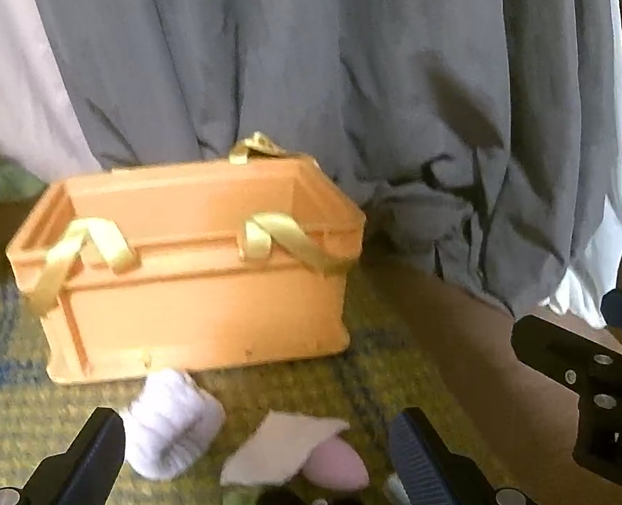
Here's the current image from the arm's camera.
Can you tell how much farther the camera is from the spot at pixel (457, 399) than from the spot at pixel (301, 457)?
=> 12 centimeters
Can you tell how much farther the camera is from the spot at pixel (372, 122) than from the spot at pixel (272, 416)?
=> 22 centimeters
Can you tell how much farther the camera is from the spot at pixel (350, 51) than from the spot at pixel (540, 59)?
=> 13 centimeters
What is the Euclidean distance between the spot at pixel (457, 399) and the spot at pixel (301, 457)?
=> 18 centimeters
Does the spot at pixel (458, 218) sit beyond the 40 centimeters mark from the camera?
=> Yes
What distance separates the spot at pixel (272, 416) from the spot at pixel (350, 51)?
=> 44 centimeters
